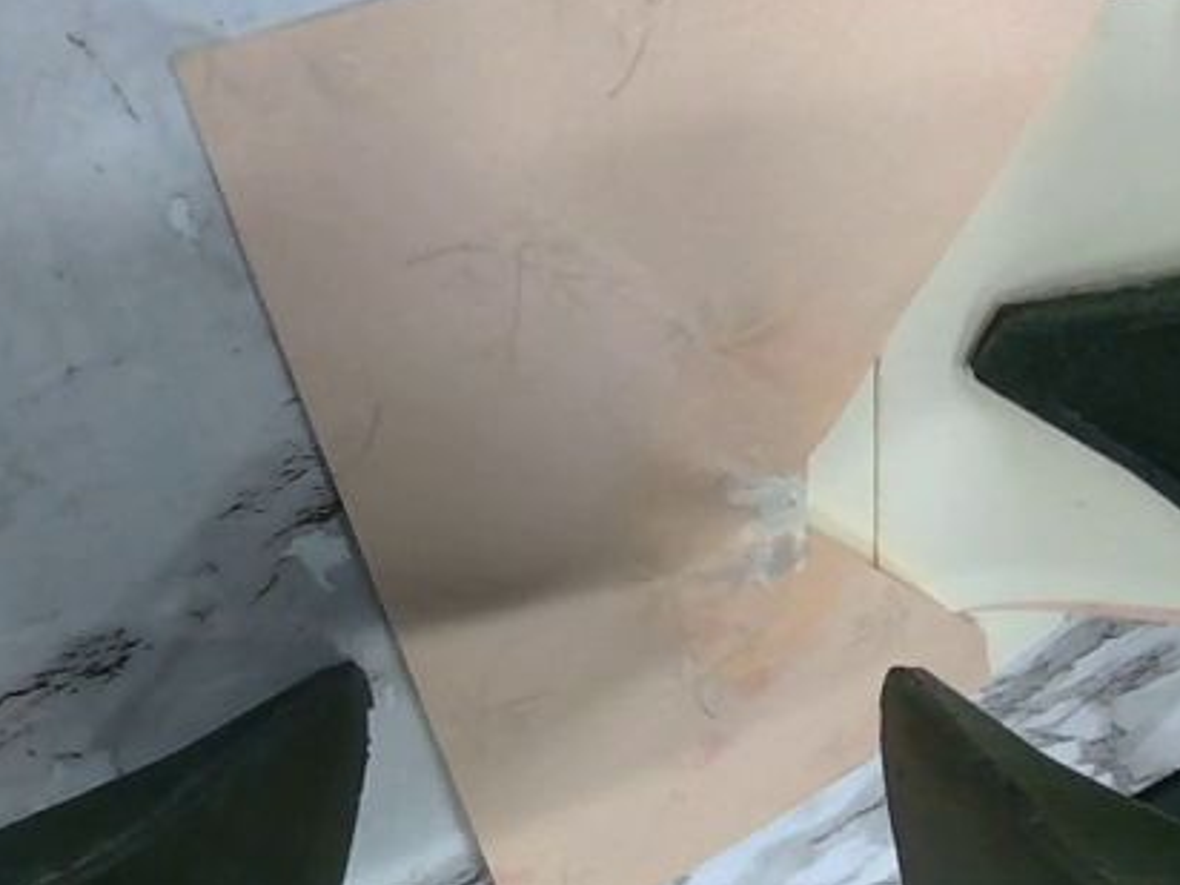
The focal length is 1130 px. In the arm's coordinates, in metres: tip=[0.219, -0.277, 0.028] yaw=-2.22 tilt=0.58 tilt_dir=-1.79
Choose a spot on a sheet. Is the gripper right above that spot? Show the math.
Sheet: at (591, 219)
Going straight down, the gripper lands at: (550, 607)
Offset right in the picture ≈ 0.008 m
Offset up in the picture ≈ 0.057 m
Picture right, in the arm's axes = (cos(yaw), sin(yaw)) = (cos(-2.22), sin(-2.22)) = (-0.605, -0.797)
Picture up, in the arm's axes = (-sin(yaw), cos(yaw)) = (0.797, -0.605)
Move = offset right * picture right + offset up * picture up = 0.008 * (-0.605, -0.797) + 0.057 * (0.797, -0.605) = (0.041, -0.041) m
Target = tip + move = (0.219, -0.277) + (0.041, -0.041) = (0.260, -0.318) m
Distance to move = sqrt(0.041^2 + (-0.041)^2) = 0.058 m
Lined up (within 0.02 m)? 0.058 >= 0.02, so no
